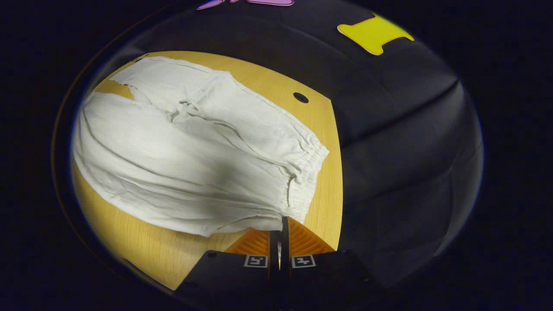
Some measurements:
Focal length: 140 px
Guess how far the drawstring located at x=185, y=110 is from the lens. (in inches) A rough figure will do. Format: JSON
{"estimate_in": 8}
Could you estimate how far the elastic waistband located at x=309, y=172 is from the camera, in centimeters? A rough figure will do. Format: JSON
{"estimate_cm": 25}
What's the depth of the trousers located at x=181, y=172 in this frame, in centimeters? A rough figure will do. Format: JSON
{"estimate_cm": 14}
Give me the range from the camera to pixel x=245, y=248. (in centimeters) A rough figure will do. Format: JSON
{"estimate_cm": 8}
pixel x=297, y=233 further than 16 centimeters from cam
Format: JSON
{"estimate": false}
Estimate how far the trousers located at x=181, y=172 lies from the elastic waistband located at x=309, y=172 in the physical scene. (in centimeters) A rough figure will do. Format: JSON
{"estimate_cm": 21}
